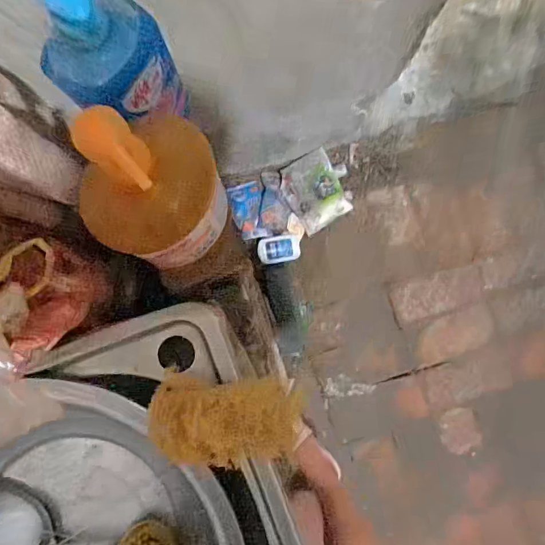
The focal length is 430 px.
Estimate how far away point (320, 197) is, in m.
1.047
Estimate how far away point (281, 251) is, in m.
1.052
